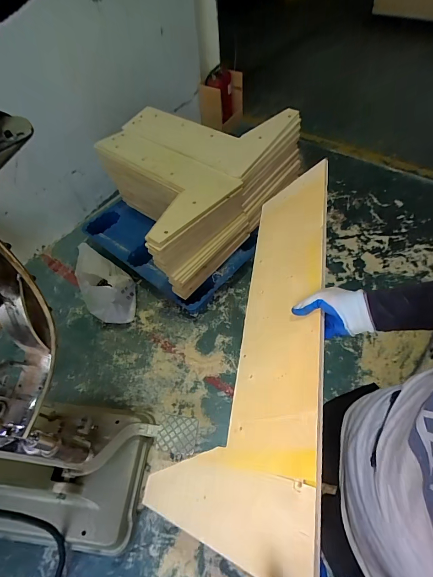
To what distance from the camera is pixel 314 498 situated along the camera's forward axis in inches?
16.87

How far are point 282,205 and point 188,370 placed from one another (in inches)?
39.40

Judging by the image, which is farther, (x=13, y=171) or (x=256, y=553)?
(x=13, y=171)

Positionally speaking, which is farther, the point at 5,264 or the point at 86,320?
the point at 86,320

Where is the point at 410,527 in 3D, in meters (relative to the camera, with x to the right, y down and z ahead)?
(0.208, 0.256, 0.331)

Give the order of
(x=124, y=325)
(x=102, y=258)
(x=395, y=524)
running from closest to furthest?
(x=395, y=524) < (x=102, y=258) < (x=124, y=325)

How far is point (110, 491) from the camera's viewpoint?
1.19 metres

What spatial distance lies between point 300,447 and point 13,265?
46.4 cm

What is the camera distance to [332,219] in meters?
2.21

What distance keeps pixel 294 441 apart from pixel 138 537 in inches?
42.30

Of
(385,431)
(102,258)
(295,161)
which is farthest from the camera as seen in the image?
(295,161)

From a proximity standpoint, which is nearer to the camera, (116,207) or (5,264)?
(5,264)

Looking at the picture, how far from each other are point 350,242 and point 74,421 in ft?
6.19

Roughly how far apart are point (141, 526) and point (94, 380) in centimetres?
67.7

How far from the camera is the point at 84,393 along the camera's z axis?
5.024 ft

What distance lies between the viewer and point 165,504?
0.70 metres

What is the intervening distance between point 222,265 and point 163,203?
18.16 inches

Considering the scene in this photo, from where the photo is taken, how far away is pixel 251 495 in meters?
0.52

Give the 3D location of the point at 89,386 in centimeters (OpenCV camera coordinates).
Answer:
(-64.3, 49.5, 156.0)

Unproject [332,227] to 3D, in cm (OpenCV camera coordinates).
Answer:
(81.3, -42.6, 215.7)

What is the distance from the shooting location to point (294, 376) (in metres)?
0.55

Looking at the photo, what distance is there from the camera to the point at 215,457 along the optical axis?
2.044 feet

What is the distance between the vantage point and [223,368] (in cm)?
154.1
